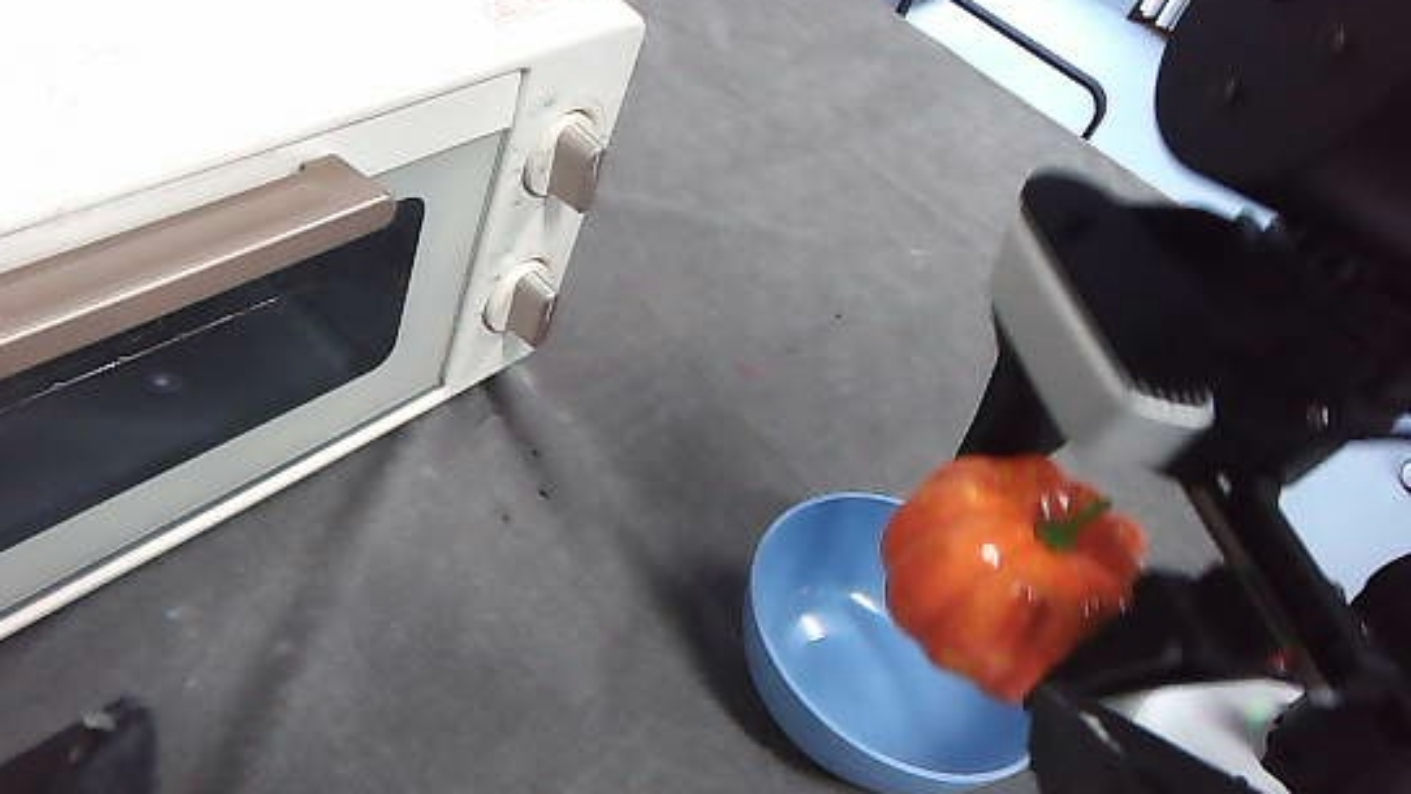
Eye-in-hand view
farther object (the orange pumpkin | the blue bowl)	blue bowl
